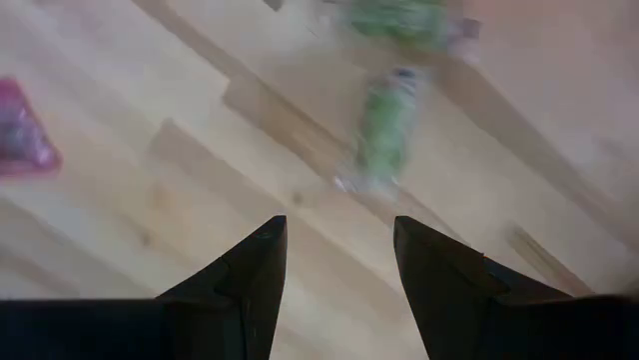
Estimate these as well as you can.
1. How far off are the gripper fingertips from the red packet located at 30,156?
Approx. 23.3cm.
